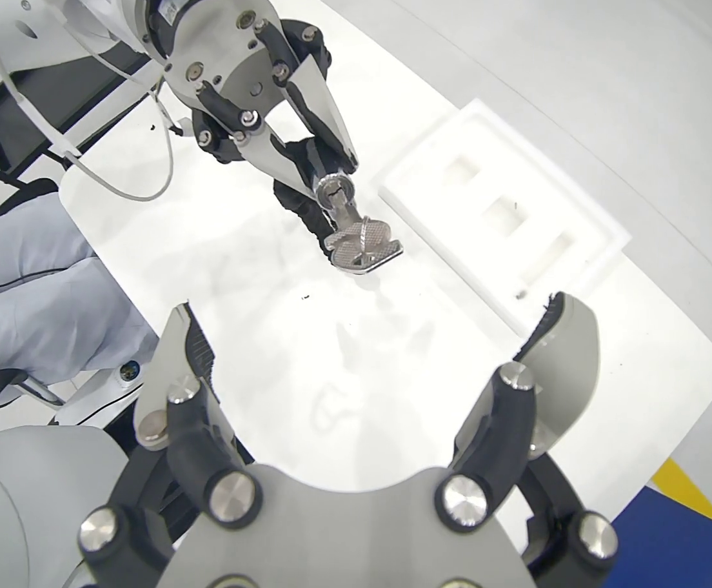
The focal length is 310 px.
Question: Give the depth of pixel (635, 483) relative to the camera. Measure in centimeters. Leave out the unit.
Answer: 40.1

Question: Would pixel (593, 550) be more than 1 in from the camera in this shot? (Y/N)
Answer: Y

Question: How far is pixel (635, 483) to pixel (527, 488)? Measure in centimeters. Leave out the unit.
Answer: 51.9

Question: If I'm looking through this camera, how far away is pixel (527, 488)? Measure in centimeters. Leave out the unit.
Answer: 8.1

